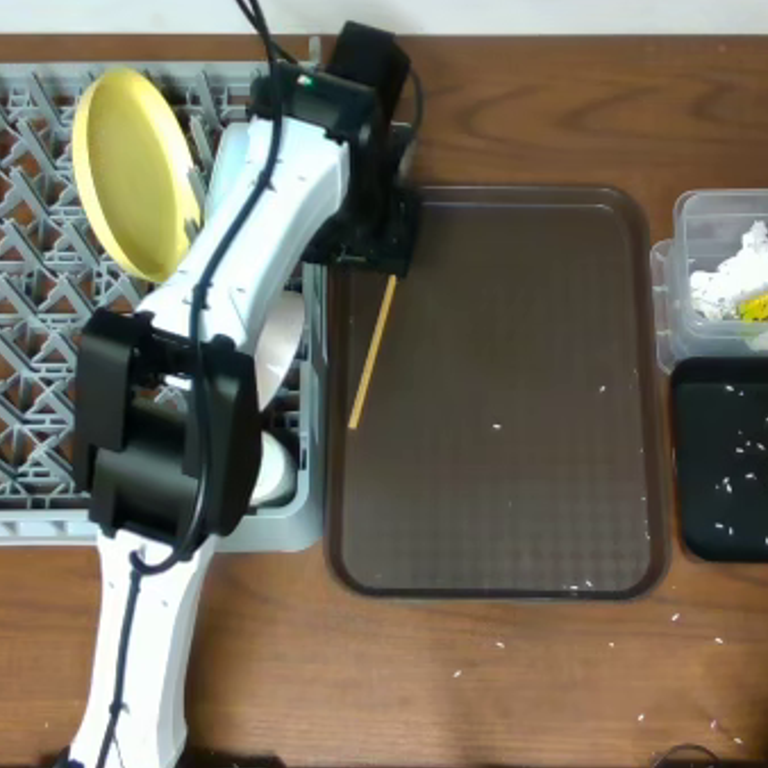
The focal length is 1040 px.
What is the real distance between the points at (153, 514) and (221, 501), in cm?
4.9
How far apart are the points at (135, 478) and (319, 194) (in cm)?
20.5
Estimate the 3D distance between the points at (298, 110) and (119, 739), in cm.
41.4
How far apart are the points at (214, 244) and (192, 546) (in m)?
0.17
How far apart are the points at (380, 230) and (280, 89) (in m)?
0.18
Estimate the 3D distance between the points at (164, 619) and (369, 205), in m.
0.34
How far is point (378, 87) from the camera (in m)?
0.74
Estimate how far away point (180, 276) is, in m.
0.57
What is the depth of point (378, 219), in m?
0.80
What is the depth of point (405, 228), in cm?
82.6
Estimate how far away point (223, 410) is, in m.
0.54
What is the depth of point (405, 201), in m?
0.83
